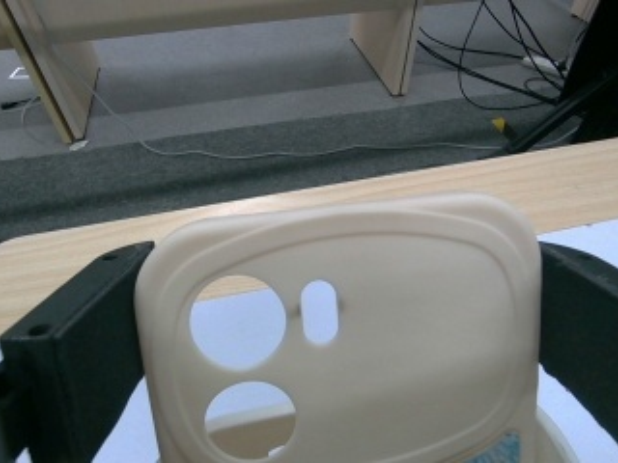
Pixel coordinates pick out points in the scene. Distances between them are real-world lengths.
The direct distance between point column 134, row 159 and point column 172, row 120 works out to 0.24 m.
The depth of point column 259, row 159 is 1.38 m.
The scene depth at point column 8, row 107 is 1.59 m.
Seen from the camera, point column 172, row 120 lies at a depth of 1.53 m.
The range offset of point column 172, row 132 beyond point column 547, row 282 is 1.40 m.
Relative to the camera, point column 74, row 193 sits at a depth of 1.28 m.
